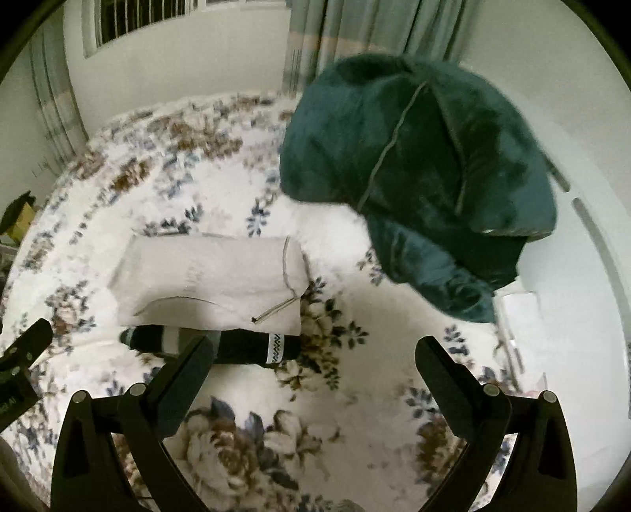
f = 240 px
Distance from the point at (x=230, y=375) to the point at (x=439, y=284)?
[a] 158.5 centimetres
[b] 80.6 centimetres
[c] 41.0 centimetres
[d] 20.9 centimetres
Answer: [c] 41.0 centimetres
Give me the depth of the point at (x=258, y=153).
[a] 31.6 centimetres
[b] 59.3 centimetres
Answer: [b] 59.3 centimetres
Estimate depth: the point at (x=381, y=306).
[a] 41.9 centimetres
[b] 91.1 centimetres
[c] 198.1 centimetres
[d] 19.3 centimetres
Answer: [a] 41.9 centimetres
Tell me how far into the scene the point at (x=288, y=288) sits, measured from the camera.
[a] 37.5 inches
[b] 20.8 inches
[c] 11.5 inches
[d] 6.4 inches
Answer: [c] 11.5 inches
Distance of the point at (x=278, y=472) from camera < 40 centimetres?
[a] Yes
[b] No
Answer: [a] Yes
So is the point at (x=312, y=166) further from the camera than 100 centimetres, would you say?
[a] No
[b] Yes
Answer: [a] No
